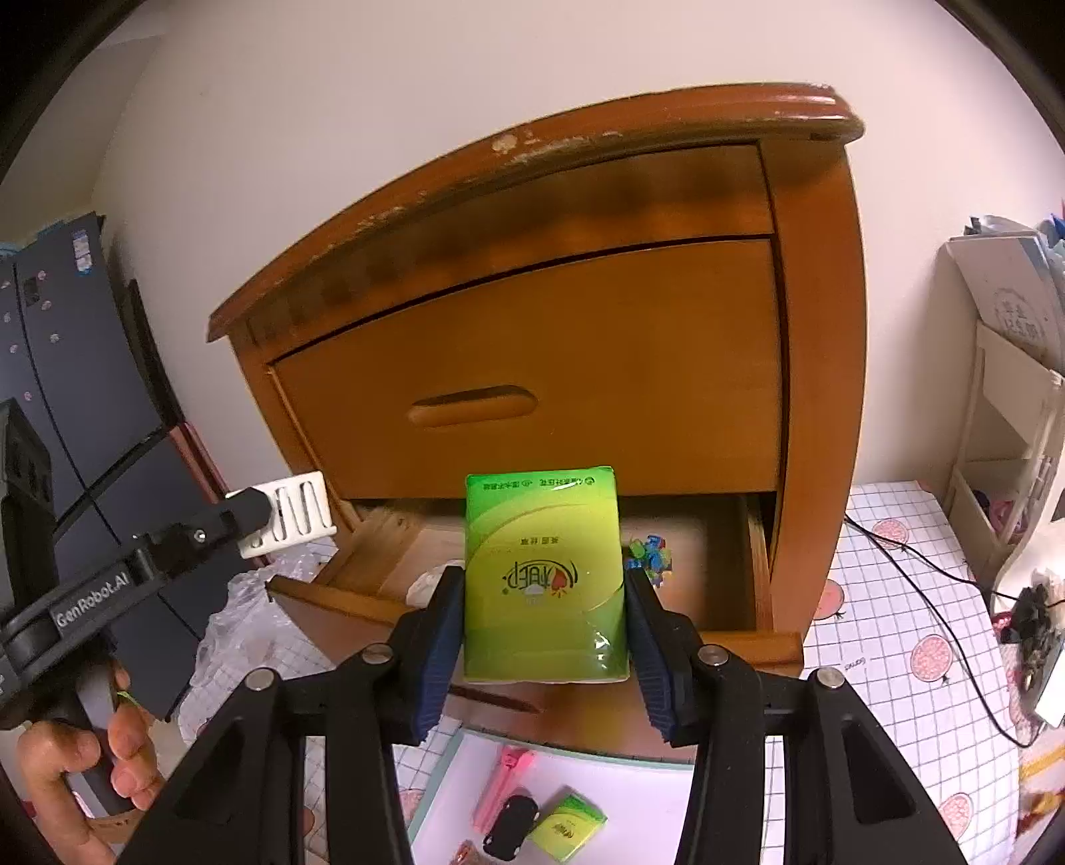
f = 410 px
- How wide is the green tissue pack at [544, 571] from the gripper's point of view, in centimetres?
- 4.4cm
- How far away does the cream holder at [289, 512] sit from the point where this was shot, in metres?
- 0.166m
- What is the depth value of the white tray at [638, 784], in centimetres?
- 30.2cm
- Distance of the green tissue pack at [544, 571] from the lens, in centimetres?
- 10.8cm
